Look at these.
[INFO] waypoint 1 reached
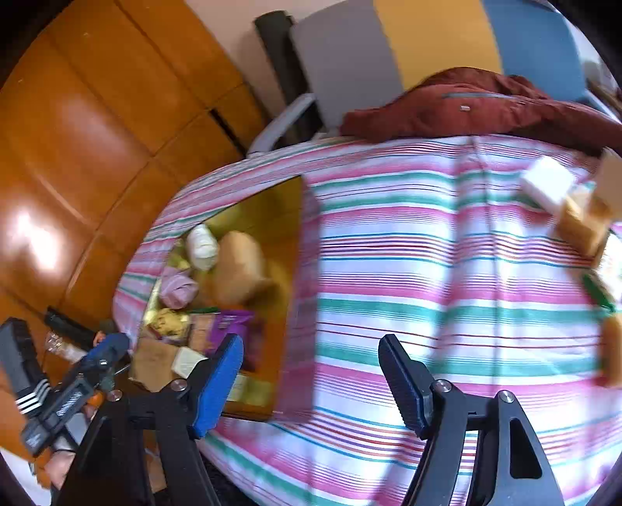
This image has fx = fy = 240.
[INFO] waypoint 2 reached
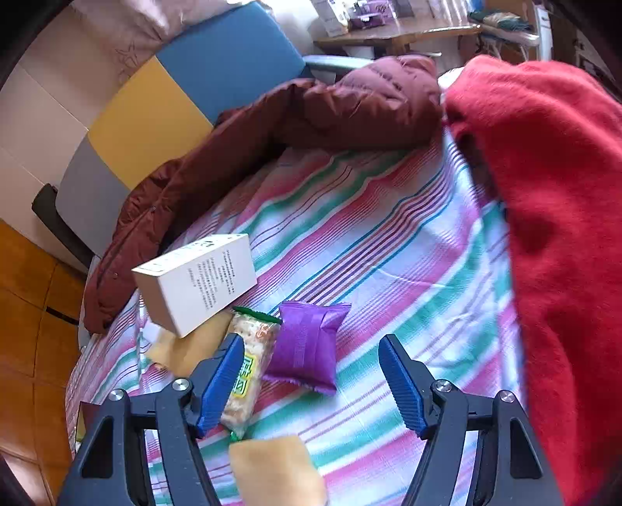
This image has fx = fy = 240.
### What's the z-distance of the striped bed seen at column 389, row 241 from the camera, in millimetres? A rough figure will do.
It's 196 millimetres away.

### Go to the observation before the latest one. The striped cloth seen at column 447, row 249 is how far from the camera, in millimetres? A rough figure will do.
It's 206 millimetres away.

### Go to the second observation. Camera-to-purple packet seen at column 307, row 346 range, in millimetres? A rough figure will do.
I'd say 165 millimetres.

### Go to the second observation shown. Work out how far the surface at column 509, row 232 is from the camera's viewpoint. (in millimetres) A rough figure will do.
About 142 millimetres.

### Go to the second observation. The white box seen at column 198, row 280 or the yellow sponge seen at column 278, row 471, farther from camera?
I'd go with the white box.

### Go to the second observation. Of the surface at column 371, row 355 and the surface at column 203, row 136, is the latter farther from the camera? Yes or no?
Yes.

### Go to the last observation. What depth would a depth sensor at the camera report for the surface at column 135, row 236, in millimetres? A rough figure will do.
Its depth is about 316 millimetres.

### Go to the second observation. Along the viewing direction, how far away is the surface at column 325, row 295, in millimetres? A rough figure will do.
200 millimetres.

